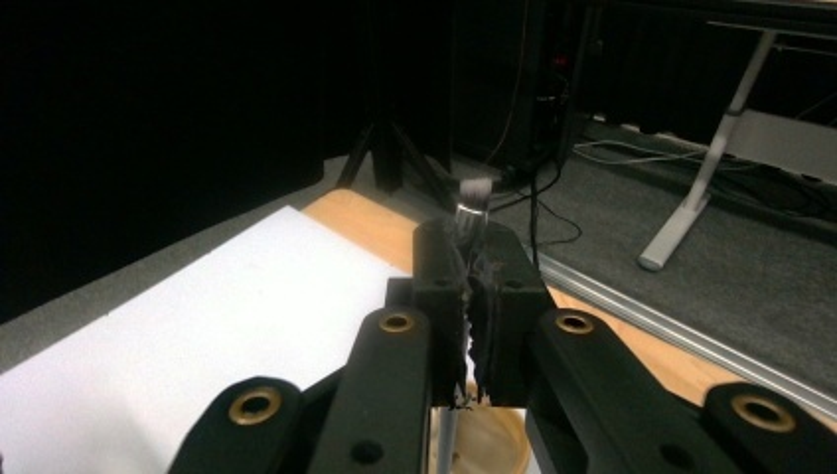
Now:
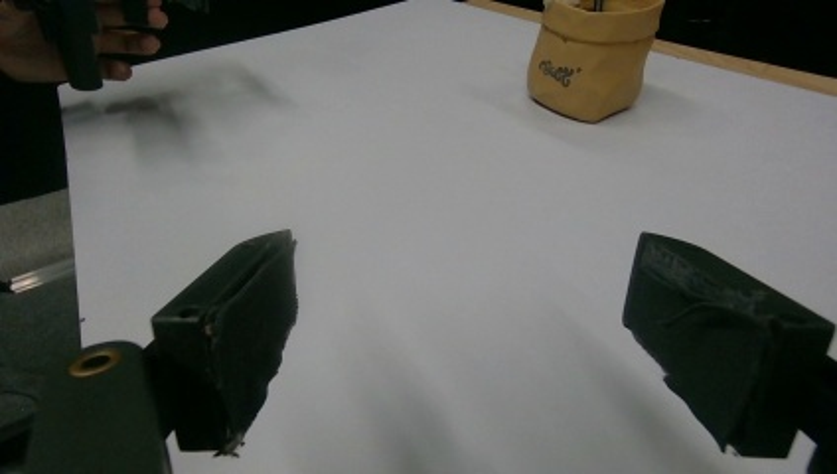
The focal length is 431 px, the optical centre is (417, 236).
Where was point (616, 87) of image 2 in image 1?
out of view
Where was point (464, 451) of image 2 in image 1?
out of view
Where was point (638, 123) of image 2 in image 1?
out of view
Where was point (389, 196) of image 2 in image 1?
out of view
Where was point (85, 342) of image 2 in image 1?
out of view
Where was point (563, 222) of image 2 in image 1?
out of view
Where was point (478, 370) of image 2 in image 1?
out of view
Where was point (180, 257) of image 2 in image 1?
out of view
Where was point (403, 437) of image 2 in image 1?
out of view
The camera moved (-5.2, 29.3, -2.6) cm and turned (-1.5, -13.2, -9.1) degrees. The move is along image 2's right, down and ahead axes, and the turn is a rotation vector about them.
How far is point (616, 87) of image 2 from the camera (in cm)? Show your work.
Same point in image 1: out of view, so can't triangulate
Depth ≈ 30.0 cm
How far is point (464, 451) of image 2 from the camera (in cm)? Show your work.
Same point in image 1: out of view, so can't triangulate
Depth ≈ 15.0 cm
